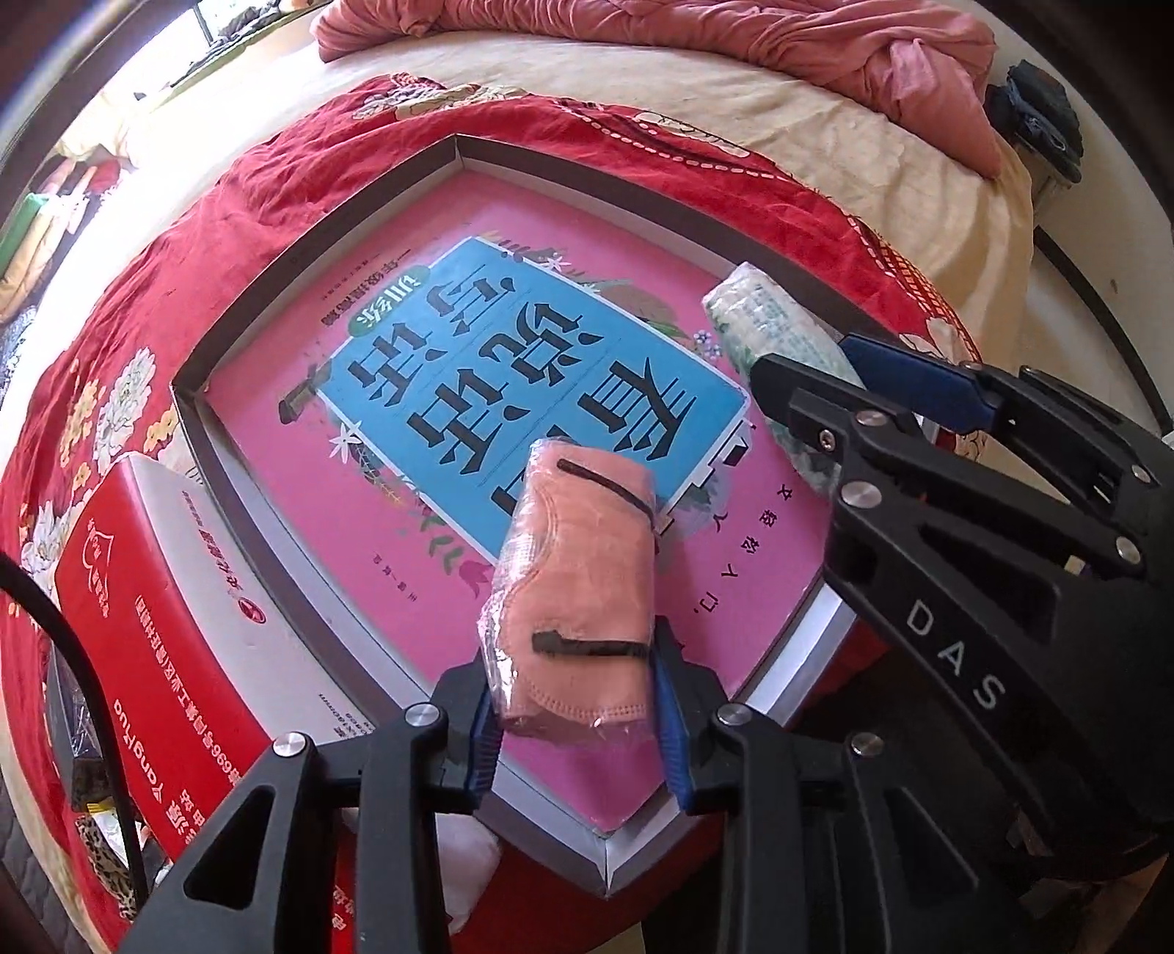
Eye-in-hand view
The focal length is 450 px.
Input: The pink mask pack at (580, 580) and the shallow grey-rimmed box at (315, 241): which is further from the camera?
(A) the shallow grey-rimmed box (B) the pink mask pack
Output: A
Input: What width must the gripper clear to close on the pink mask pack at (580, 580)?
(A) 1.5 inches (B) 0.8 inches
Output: A
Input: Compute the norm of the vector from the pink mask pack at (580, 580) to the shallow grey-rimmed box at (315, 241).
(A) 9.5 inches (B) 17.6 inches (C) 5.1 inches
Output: A
